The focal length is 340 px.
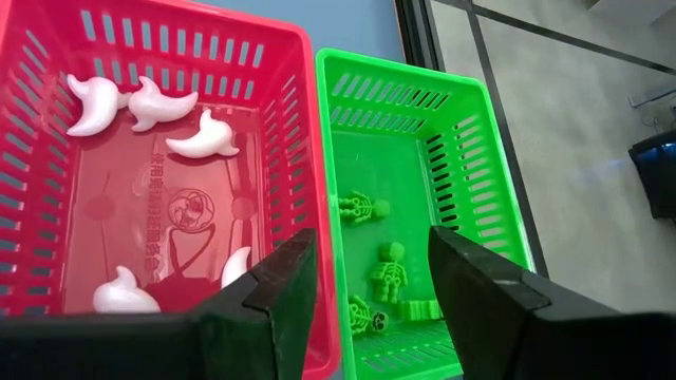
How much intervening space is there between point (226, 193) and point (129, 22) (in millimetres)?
87

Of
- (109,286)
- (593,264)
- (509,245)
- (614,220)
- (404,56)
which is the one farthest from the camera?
(614,220)

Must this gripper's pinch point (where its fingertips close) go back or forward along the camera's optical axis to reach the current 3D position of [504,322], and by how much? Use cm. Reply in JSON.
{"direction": "back", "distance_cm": 4.5}

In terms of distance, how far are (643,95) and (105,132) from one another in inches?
113.65

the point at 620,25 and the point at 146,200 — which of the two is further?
the point at 620,25

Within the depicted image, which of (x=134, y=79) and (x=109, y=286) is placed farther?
(x=134, y=79)

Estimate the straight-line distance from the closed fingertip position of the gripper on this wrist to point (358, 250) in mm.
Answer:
89

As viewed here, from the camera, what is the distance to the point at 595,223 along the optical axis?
1511mm

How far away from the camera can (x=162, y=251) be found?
15.8 centimetres

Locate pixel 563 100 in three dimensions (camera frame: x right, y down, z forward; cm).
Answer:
(116.5, -46.1, 173.8)

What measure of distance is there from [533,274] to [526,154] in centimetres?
162.9

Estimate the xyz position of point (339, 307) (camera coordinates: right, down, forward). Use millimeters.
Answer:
(2, 44, 130)

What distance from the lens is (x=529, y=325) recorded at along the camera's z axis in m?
0.057

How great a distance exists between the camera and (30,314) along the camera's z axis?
124 mm

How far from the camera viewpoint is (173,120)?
178 millimetres

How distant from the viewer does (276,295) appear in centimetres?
6.5

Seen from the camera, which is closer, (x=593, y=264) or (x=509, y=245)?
(x=509, y=245)

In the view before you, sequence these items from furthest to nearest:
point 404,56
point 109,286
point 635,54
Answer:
point 635,54
point 404,56
point 109,286

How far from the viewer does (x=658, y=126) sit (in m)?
2.068

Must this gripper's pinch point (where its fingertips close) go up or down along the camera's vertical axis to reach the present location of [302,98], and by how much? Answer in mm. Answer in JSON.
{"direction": "up", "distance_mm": 60}

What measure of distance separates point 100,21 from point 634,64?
118.75 inches

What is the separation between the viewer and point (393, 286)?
0.189 meters

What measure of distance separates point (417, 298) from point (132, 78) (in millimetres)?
193

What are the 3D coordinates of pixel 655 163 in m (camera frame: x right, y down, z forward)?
(1.652, -0.144, 1.753)

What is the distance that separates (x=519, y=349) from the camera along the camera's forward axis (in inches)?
2.39

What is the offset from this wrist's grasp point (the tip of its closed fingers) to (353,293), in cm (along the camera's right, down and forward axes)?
(-0.1, 3.8, 7.8)

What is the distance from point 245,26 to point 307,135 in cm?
5.7
